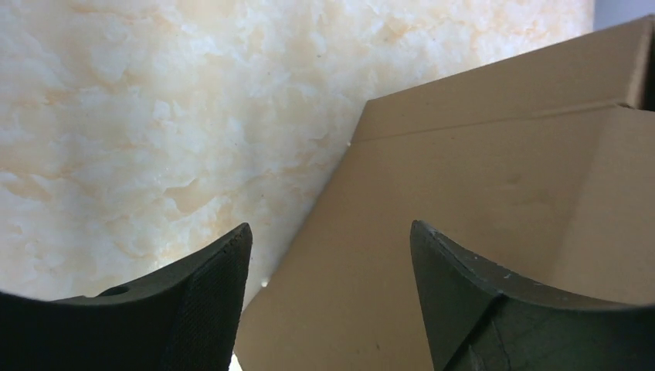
In the photo, the cardboard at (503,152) is found to the right of the gripper.
In the gripper's forward direction, the gap from the tips to the cardboard measures 0.067 m.
